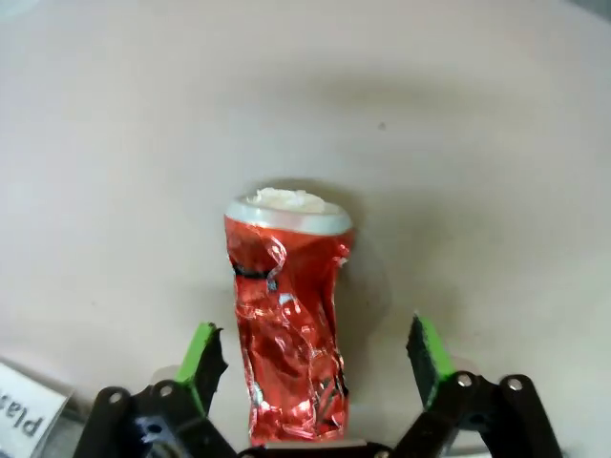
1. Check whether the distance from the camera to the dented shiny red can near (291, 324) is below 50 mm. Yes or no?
no
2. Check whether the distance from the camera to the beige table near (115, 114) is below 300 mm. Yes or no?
yes
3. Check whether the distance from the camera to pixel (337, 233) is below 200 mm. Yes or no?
yes
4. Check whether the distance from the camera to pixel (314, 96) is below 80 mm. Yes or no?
no
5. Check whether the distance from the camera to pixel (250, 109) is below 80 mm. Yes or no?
no
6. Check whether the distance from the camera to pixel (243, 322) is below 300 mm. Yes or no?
yes
